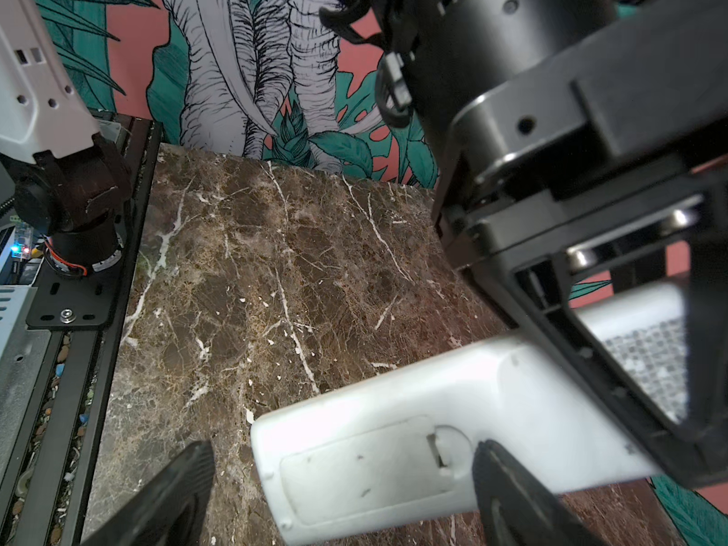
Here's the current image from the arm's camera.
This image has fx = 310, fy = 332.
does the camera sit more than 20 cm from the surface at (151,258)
yes
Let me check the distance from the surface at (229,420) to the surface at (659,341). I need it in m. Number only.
0.343
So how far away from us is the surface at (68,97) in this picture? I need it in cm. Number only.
24.0
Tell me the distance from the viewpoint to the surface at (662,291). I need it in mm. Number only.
97
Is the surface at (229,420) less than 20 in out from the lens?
yes
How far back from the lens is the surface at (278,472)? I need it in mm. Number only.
112
